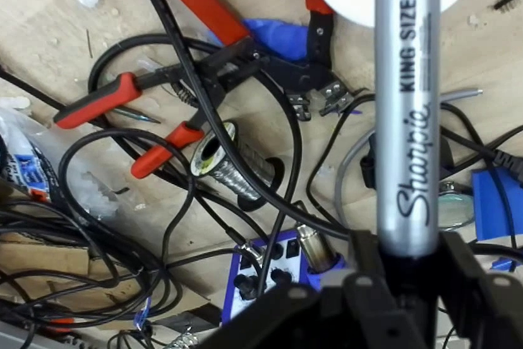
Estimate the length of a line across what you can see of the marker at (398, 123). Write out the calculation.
Real size ≈ 1.9 cm
Endpoints: (376, 123), (439, 123)
Size in the image = 439 - 376 = 63 px
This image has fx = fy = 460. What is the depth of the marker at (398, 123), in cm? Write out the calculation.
Distance = focal length × real size / size in the image = 460 × 1.9 / 63 = 13.9 cm
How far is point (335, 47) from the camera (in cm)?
31.4
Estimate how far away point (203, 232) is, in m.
0.512
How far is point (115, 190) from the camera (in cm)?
42.6
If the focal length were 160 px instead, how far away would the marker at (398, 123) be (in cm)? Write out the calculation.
Distance = focal length × real size / size in the image = 160 × 1.9 / 63 = 4.8 cm
